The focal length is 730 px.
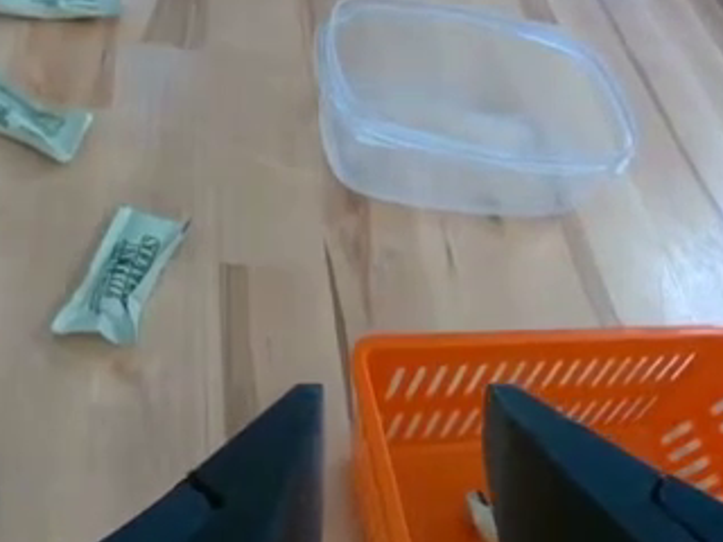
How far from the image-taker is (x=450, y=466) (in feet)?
0.835

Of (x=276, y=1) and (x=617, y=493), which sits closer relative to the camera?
(x=617, y=493)

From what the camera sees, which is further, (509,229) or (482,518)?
(509,229)

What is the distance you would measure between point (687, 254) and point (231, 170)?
0.227 meters

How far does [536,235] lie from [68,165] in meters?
0.206

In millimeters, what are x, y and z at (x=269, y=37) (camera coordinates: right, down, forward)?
(-47, -119, 379)

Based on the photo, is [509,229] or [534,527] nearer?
[534,527]

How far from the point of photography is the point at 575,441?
0.285 ft

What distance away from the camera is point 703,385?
26.6 centimetres

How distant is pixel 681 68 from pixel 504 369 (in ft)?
1.106

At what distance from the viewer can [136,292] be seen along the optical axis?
0.852ft

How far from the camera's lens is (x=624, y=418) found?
28.1 centimetres

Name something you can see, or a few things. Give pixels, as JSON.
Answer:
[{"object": "orange tray", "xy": [645, 439]}]

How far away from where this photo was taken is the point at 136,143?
308 mm

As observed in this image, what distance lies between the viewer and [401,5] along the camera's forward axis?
1.157 feet

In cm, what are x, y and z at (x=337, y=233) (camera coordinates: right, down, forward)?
(-1.0, -1.5, 31.1)

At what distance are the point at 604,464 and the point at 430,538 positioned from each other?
0.557 ft

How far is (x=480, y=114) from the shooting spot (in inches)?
15.22
